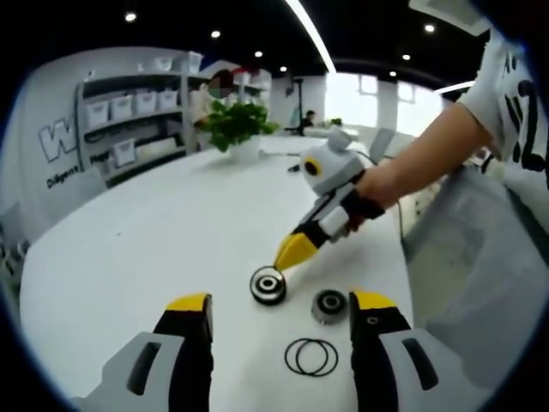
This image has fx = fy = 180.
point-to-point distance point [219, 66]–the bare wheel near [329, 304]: 4.0 metres.
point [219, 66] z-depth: 2.6 metres.
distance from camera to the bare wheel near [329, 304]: 0.2 metres.
